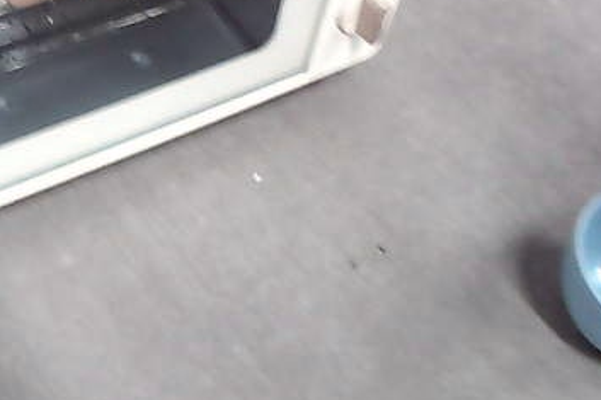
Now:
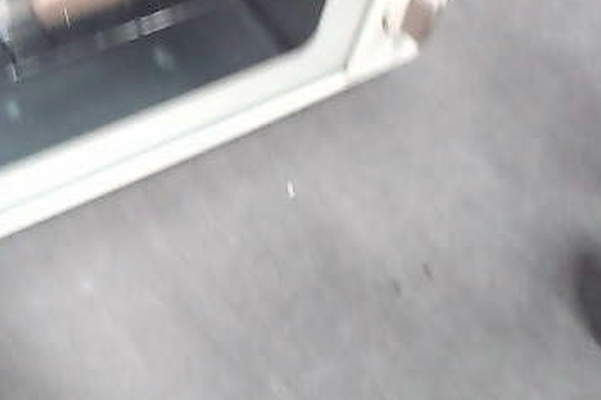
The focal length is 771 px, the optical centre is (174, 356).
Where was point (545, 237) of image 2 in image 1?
[493, 220]
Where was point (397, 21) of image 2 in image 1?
[351, 24]
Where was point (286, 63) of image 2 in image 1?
[251, 61]
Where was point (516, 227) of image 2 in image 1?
[467, 211]
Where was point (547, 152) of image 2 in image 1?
[497, 144]
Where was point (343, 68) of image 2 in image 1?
[303, 66]
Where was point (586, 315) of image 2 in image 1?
[530, 290]
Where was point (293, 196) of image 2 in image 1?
[259, 182]
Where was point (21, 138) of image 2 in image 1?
[4, 120]
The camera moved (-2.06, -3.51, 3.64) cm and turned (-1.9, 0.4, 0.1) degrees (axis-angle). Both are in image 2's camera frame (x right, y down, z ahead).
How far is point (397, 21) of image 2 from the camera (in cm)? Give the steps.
Same point in image 1: (351, 24)
Lens distortion: small
With the camera's turn undone = (351, 24) rotated by (1.9, -0.4, -0.1) degrees = (347, -7)
Parallax in x = 347 − 397 = -50 px
Pixels from centre = 347 − 174 = 173 px
Depth = (focal length × move right − pixels from centre × move ahead) ÷ parallax = (771 × (-2.06) − 173 × 3.64) ÷ (-50) = (-1588.26 − 629.72) ÷ (-50) = -2217.98 ÷ (-50) = 44.4 cm
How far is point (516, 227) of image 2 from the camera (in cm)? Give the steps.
Same point in image 1: (467, 211)
Lens distortion: small
With the camera's turn undone = (467, 211) rotated by (1.9, -0.4, -0.1) degrees = (463, 184)
Parallax in x = 463 − 516 = -53 px
Pixels from centre = 463 − 174 = 289 px
Depth = (focal length × move right − pixels from centre × move ahead) ÷ parallax = (771 × (-2.06) − 289 × 3.64) ÷ (-53) = (-1588.26 − 1051.96) ÷ (-53) = -2640.22 ÷ (-53) = 49.8 cm
